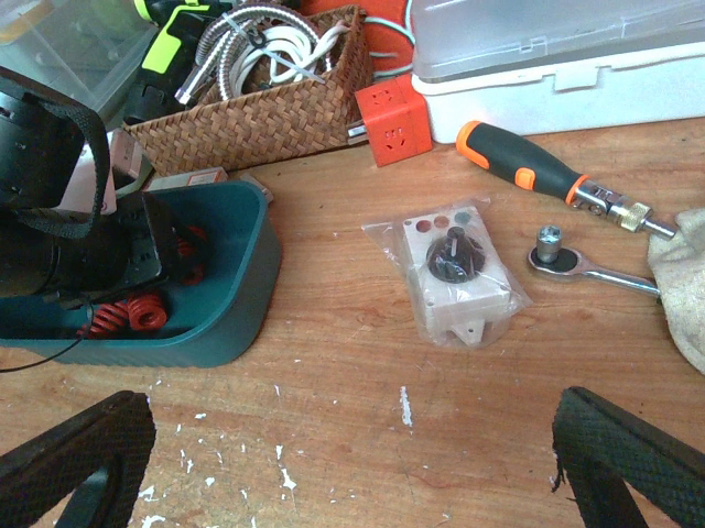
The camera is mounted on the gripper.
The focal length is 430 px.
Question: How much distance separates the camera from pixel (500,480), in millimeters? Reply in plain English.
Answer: The distance from the camera to pixel (500,480) is 242 millimeters.

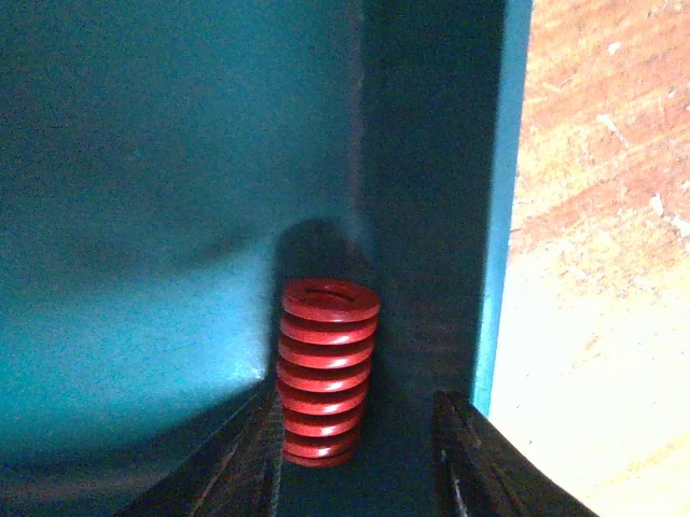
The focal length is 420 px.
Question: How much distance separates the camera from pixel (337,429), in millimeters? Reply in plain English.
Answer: The distance from the camera to pixel (337,429) is 116 millimeters.

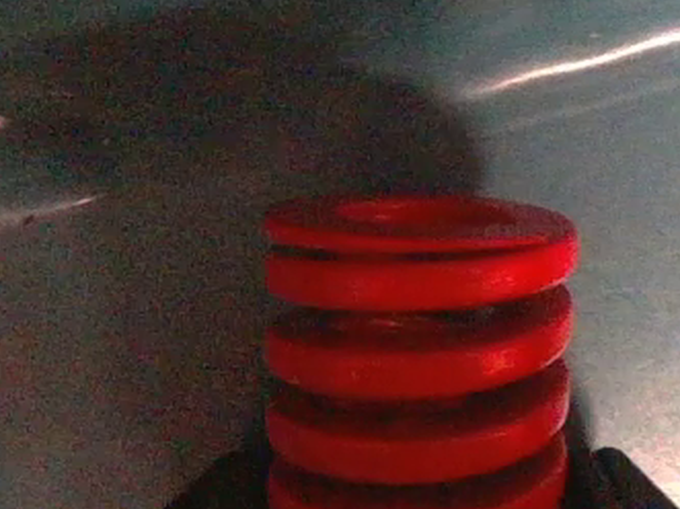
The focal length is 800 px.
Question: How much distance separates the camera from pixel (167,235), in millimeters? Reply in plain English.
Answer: The distance from the camera to pixel (167,235) is 92 millimeters.

